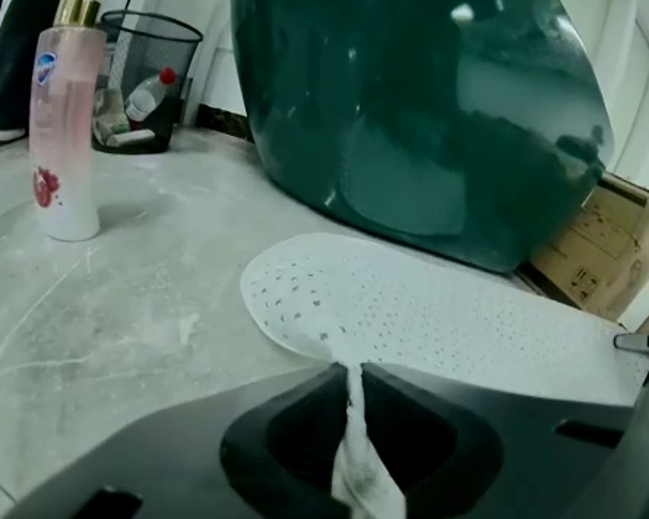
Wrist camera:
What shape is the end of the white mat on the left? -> It is rounded.
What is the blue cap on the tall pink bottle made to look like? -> The cap on the pink bottle is gold, not blue.
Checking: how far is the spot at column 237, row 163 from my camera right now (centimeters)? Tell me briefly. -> Roughly 50.4 centimeters from the viewpoint.
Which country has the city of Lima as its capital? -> Lima is the capital of Peru.
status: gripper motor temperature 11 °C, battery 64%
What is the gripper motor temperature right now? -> The gripper motor temperature is 11 °C.
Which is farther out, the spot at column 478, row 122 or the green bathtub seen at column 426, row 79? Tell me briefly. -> The spot at column 478, row 122, by depth.
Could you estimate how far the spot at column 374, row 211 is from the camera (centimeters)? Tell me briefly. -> 37.6 centimeters or so.
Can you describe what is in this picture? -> A gripper is holding a twisted piece of white material near a white dotted mat on a grey marbled floor, with a large glossy green object, a pink bottle, a black mesh bin and a cardboard box around it.
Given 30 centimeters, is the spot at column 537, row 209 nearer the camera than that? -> No
